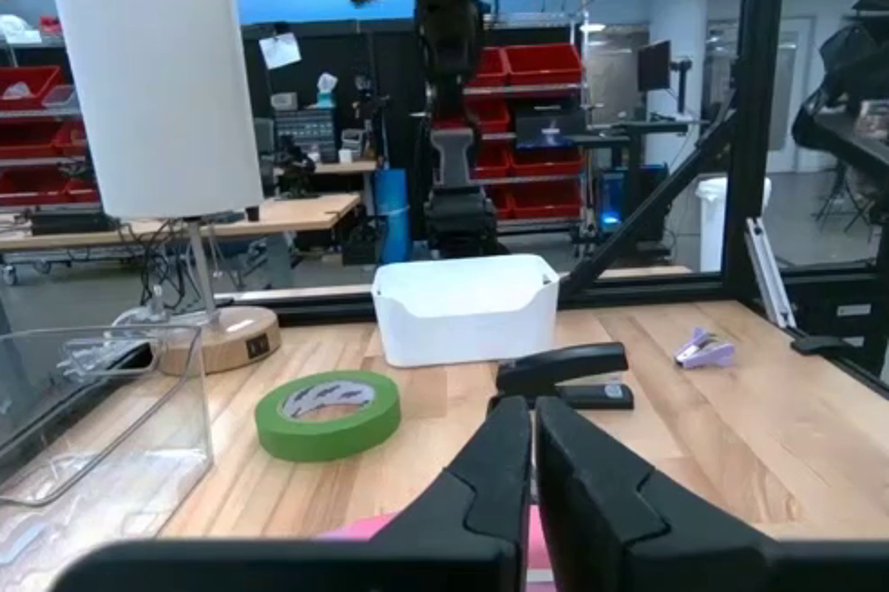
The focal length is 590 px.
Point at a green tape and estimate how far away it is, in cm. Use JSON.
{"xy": [297, 439], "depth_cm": 45.0}
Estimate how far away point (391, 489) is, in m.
0.41
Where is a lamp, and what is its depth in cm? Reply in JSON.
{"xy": [152, 42], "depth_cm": 52.1}
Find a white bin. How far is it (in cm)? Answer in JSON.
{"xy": [712, 259], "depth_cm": 84.8}
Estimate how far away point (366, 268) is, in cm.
224.3
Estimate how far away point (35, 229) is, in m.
2.00
